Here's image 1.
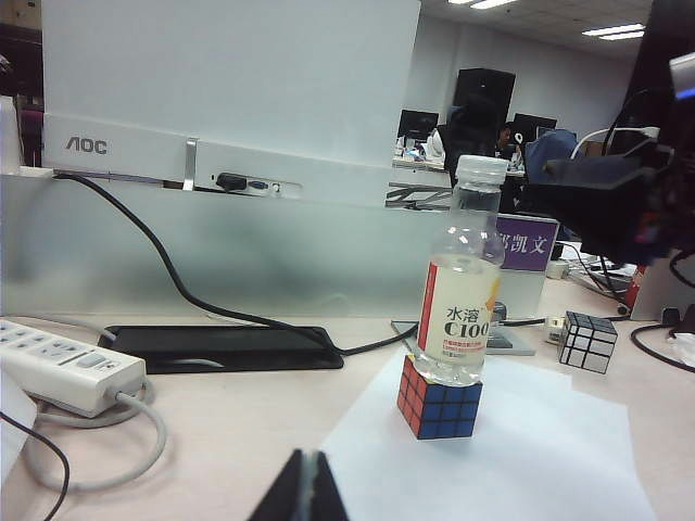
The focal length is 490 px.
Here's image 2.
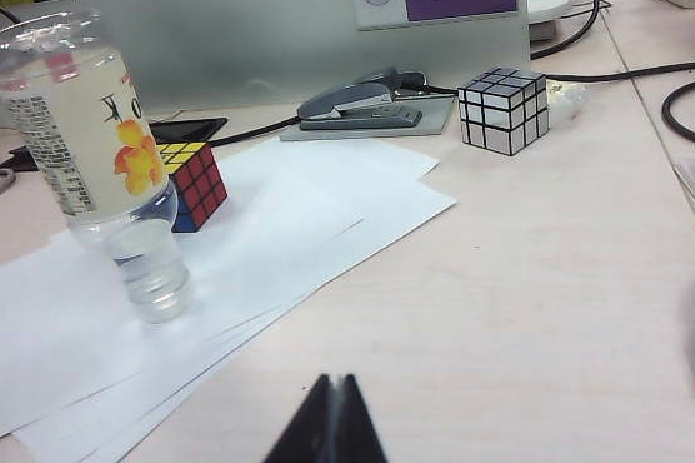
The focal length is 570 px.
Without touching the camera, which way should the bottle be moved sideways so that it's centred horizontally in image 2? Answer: right
